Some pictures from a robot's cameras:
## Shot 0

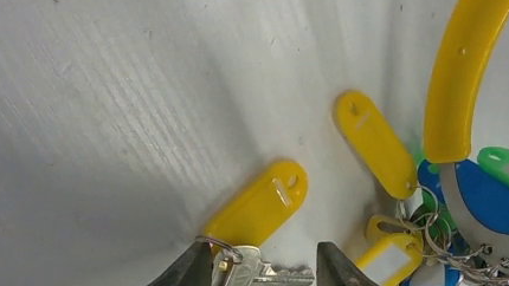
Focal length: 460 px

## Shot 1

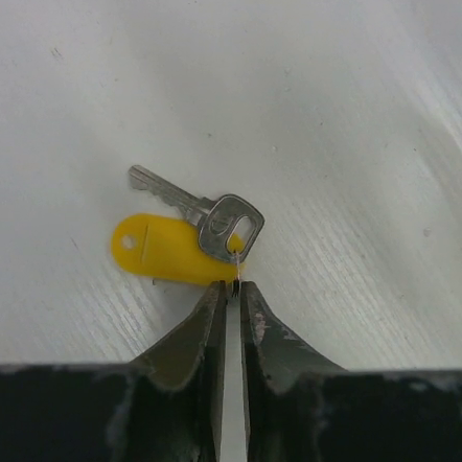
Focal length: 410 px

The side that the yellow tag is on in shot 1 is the left.
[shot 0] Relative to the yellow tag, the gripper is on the left.
